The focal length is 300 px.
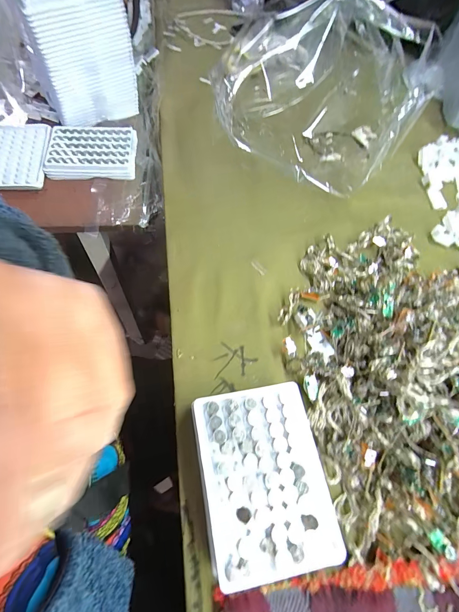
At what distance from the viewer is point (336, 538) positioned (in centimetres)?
22.7

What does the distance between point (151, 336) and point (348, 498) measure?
2.949 ft

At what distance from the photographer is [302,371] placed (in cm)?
29.4

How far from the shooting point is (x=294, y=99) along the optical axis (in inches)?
18.53

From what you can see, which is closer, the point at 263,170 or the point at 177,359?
the point at 177,359

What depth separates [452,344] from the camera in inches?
10.54

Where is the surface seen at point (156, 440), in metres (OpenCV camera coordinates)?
(-0.127, 0.229, 0.501)

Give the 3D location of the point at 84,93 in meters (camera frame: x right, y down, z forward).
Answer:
(-0.221, -0.322, 0.440)

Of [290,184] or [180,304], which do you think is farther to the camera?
[290,184]

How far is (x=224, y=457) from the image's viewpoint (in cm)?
24.2

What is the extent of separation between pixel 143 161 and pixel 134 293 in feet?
2.140

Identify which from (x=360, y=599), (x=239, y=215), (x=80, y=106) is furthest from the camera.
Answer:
(x=80, y=106)

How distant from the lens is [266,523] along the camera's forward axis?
0.734 feet

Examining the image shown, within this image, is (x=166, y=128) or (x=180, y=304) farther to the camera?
(x=166, y=128)

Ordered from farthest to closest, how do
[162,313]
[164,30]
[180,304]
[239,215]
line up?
1. [162,313]
2. [164,30]
3. [239,215]
4. [180,304]

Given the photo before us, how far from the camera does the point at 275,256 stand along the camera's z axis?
36.9 cm

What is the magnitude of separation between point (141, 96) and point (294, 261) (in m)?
0.416

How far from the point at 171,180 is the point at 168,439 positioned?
41.5 centimetres

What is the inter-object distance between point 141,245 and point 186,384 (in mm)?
924

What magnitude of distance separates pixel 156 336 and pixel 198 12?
867mm

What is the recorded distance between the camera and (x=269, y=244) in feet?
1.238

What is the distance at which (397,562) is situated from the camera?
0.782ft

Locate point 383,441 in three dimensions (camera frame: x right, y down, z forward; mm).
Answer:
(129, 114, 259)
